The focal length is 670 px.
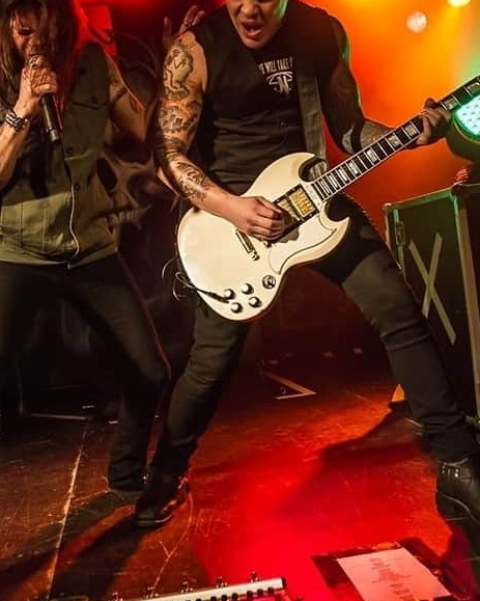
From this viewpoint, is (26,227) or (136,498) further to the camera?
(136,498)

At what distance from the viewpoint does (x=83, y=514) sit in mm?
2671

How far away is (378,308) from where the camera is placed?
7.33ft

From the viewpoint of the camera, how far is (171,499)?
2489mm

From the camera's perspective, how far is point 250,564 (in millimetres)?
2059

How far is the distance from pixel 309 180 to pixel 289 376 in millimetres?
2987

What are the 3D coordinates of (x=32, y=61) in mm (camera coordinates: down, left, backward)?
(-730, 635, -2023)

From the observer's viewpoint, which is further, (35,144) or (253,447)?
(253,447)

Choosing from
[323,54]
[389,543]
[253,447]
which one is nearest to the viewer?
[389,543]

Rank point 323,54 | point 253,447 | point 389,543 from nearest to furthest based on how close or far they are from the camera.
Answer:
point 389,543
point 323,54
point 253,447

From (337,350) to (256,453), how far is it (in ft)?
9.38

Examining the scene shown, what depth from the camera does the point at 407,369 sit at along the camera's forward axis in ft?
7.30

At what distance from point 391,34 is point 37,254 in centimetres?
526

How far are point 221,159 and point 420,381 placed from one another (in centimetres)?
104

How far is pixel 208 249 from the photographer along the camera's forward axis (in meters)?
2.36

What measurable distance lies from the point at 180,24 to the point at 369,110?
6.76 feet

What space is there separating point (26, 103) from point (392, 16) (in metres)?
5.31

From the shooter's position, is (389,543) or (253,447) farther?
(253,447)

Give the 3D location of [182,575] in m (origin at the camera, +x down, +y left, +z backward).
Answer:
(0.83, 0.17, -2.03)

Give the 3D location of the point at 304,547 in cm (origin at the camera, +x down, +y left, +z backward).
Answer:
(77, -20, -213)

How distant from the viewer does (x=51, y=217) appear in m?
2.19

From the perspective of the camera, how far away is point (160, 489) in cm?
247

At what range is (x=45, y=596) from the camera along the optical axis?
6.56ft
